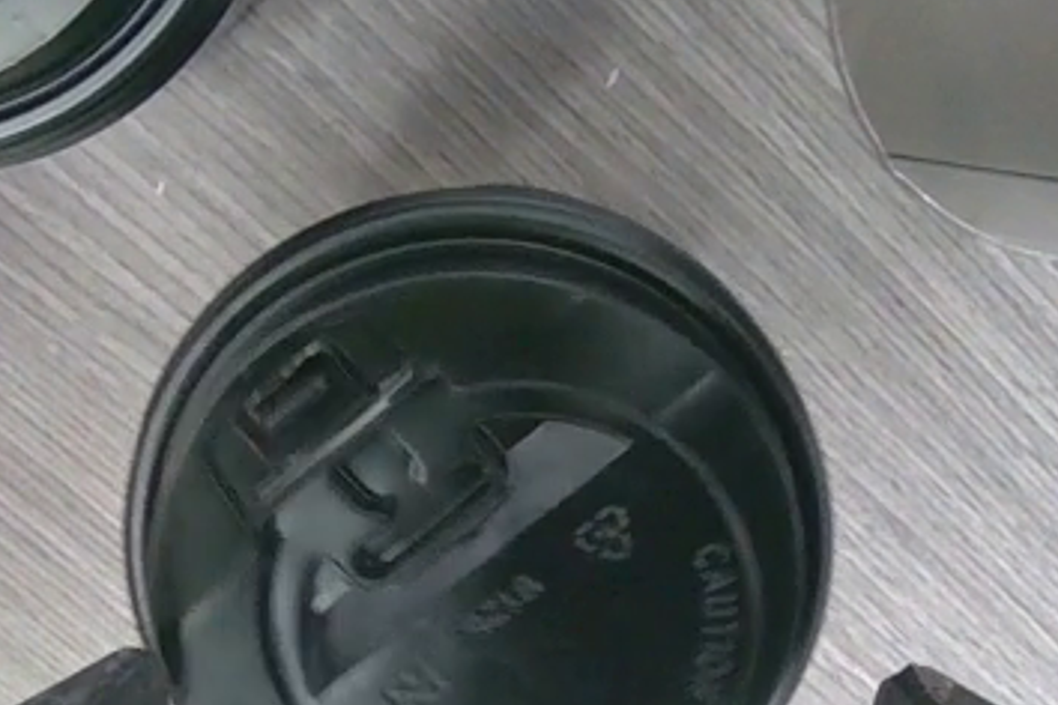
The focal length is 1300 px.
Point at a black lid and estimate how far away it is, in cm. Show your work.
Location: (482, 521)
Edges: (130, 530), (826, 530)
Size in the image = 826 − 130 = 696 px
Physical size ≈ 8.3 cm
Distance = focal length × physical size / size in the image = 1300 × 8.3 / 696 = 15.5 cm
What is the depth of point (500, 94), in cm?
23.5
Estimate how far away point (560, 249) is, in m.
0.15
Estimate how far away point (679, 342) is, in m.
0.15
